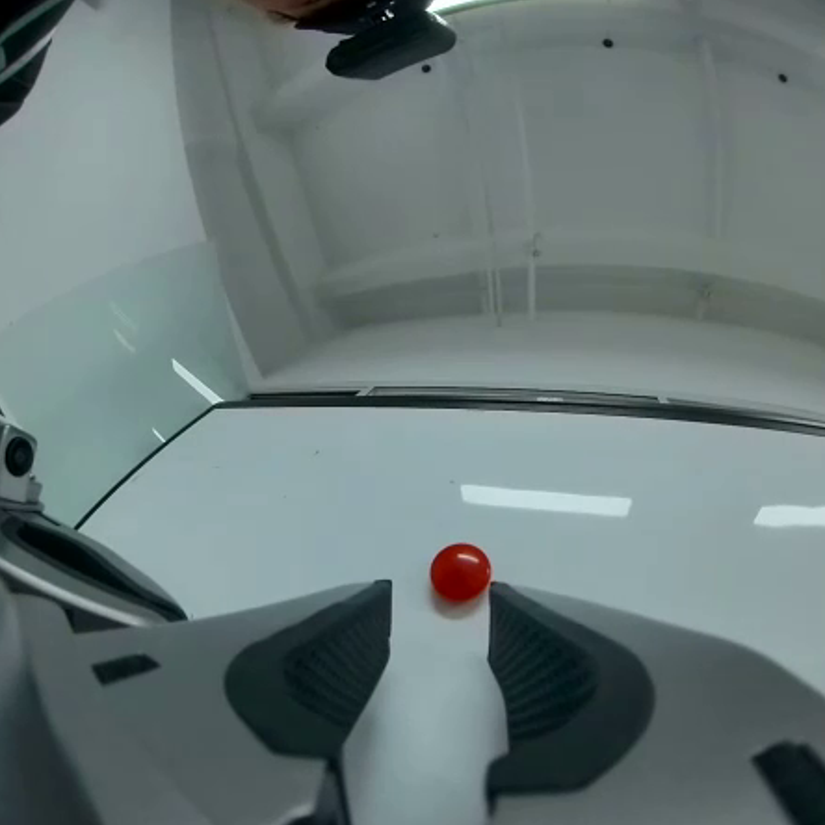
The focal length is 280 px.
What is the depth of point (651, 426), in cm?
18.8
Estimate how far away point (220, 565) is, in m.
0.161
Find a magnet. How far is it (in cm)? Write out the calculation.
Location: (458, 571)
Endpoints: (460, 543), (460, 602)
Apparent span = 602 - 543 = 59 px
True span: about 2.8 cm
Depth = focal length * true span / apparent span = 280 * 2.8 / 59 = 13.3 cm
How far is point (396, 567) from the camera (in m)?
0.144
